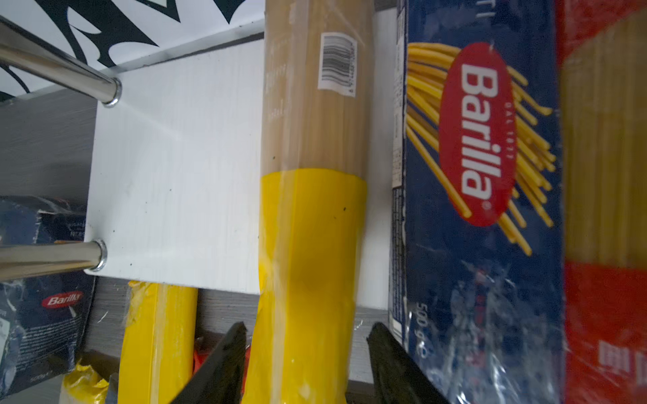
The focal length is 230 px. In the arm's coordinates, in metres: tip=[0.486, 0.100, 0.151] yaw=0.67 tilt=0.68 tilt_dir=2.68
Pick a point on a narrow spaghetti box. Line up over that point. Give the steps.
Narrow spaghetti box: pixel (477, 300)
Going straight down, the gripper lands at: (327, 309)
Error right in the picture ≈ 0.071 m
Error up in the picture ≈ 0.010 m
Picture right, in the arm's axes = (cos(yaw), sin(yaw)) = (cos(0.67), sin(0.67)) = (0.784, 0.621)
Picture up, in the arm's axes = (-sin(yaw), cos(yaw)) = (-0.621, 0.784)
Move = error right · picture right + error up · picture up = 0.071 · (0.784, 0.621) + 0.010 · (-0.621, 0.784) = (0.049, 0.052) m
Target = tip + move = (0.486, 0.100) + (0.049, 0.052) = (0.535, 0.152) m
Length of the move = √(0.049² + 0.052²) = 0.071 m
Already lined up (within 0.02 m)? 0.071 ≥ 0.02, so no
